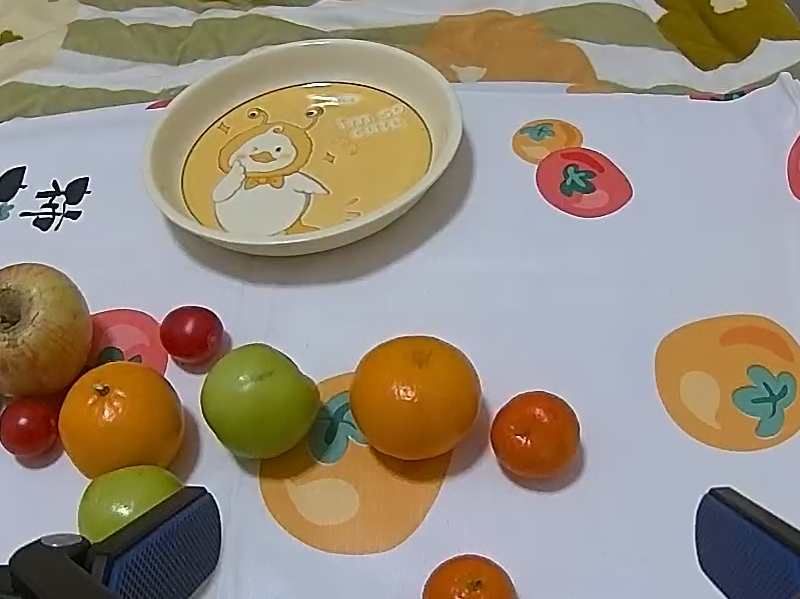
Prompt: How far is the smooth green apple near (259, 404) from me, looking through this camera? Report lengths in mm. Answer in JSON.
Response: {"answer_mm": 318}

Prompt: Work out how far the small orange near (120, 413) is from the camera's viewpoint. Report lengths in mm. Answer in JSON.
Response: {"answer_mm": 311}

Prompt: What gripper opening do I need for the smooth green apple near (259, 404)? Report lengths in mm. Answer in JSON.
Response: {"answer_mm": 51}

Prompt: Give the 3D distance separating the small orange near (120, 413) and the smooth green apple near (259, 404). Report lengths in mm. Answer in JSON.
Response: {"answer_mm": 65}

